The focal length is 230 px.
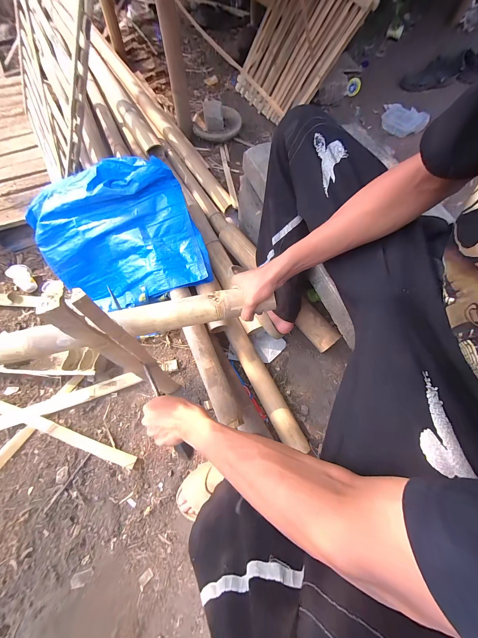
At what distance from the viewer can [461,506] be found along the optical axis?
135mm

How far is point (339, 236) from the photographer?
361 millimetres

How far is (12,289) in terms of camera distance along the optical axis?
33.03 inches

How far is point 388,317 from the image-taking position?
326 millimetres

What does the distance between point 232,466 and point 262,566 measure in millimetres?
102

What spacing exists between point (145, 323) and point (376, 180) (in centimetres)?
43.6

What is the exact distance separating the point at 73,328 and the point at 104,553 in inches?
24.51

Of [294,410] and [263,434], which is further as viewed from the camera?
[294,410]

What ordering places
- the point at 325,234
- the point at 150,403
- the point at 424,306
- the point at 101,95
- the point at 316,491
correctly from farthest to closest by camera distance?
the point at 101,95, the point at 150,403, the point at 325,234, the point at 424,306, the point at 316,491

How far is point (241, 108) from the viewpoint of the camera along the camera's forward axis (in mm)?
1276

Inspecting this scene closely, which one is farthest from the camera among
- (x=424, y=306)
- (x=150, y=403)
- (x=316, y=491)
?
(x=150, y=403)

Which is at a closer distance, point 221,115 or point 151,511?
point 151,511

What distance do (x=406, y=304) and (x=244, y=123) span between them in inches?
55.85

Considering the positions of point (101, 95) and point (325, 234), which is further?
point (101, 95)

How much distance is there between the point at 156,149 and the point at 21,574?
4.509 feet

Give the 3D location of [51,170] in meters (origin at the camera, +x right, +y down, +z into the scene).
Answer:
(-0.734, -0.580, 0.884)

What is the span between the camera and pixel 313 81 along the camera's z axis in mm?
1066

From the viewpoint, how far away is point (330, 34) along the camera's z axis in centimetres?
95.1

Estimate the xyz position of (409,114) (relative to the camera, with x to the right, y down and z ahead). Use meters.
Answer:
(0.889, -1.065, 1.175)

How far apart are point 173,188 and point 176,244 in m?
0.159

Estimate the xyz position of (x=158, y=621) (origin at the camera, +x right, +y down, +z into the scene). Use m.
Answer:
(-0.182, 0.685, 0.510)

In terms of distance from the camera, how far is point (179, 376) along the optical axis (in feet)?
2.347

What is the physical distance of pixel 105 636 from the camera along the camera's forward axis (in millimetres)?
489
